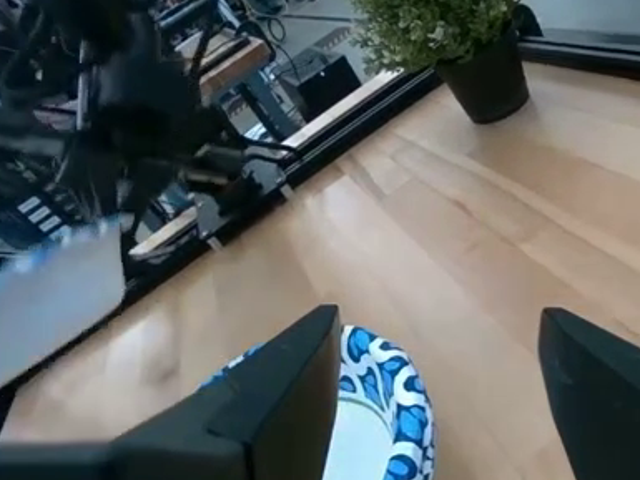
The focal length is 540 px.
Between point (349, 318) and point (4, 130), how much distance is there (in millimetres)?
267

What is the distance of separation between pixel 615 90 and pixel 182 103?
364mm

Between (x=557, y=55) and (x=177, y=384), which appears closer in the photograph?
(x=177, y=384)

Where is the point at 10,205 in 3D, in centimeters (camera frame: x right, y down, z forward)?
(-102.7, -11.7, 197.0)

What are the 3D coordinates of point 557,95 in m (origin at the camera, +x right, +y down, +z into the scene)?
(0.231, -0.141, 0.495)

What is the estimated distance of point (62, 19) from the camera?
1.287 ft

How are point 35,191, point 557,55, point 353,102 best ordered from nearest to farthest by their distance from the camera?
point 557,55, point 353,102, point 35,191

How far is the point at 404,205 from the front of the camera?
1.667 feet

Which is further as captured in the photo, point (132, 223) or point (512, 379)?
point (132, 223)

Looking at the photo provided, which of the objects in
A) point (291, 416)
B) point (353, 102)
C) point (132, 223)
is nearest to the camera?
point (291, 416)

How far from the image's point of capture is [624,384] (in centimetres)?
7.0

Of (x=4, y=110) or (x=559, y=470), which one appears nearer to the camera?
(x=559, y=470)

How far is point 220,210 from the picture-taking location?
2.293ft

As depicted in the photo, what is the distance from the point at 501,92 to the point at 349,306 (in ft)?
0.85

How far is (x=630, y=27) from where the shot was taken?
2.40m

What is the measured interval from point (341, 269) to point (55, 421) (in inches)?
13.23

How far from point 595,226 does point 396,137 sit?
338mm

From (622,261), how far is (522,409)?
112 mm

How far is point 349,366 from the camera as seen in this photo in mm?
317

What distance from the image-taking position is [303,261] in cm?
53.7

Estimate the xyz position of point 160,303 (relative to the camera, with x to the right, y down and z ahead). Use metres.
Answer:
(-0.182, 0.074, 0.658)

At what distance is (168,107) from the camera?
0.41 m

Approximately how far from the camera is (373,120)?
2.271ft
